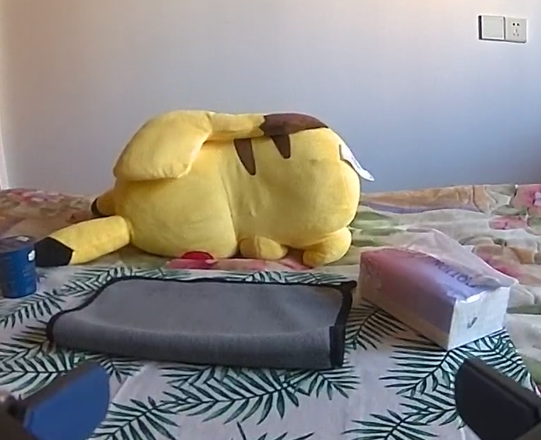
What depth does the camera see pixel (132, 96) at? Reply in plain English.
Pixel (132, 96) sits 68.7 inches from the camera.
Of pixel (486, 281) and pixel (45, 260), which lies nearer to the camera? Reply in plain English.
Looking at pixel (486, 281) and pixel (45, 260), what sits nearer the lens is pixel (486, 281).
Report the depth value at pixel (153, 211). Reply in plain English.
From where the picture was taken, pixel (153, 211) is about 28.7 inches away.
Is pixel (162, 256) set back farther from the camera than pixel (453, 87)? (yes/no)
no
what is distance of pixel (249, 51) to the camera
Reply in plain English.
In this image, the depth of pixel (249, 51) is roughly 64.8 inches.
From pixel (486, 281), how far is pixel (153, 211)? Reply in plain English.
Measured in 3D, the distance from pixel (486, 281) to pixel (153, 211) is 18.0 inches.
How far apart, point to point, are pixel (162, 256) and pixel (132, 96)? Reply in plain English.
The vector from pixel (162, 256) to pixel (132, 96) has a length of 45.5 inches.
